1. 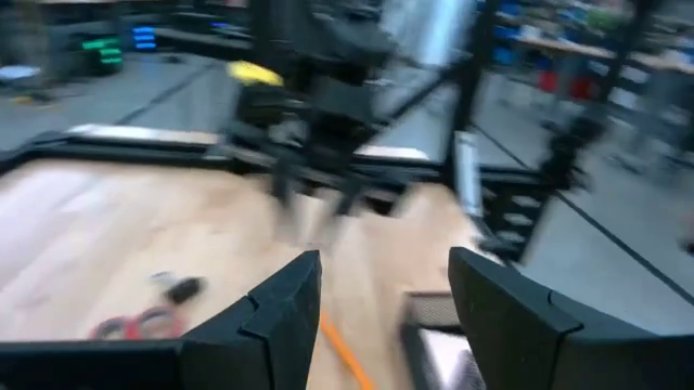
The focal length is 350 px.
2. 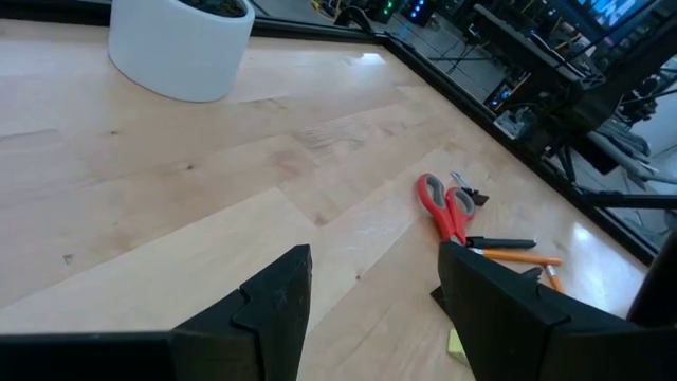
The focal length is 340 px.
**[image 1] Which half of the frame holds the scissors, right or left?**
left

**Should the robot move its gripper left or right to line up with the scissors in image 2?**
right

